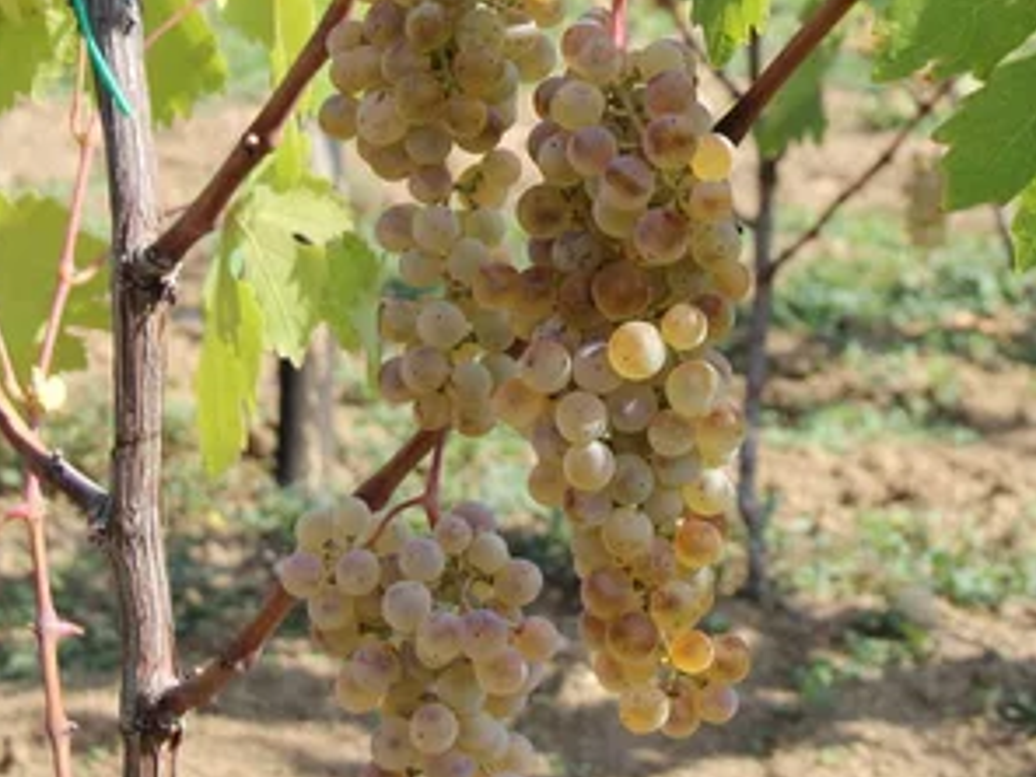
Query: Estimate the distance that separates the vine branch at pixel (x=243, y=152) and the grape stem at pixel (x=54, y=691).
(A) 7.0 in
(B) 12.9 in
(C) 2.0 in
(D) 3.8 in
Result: A
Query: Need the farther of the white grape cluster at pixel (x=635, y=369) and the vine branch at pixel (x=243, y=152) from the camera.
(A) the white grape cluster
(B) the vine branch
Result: B
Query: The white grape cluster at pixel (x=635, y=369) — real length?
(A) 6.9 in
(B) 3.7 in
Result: A
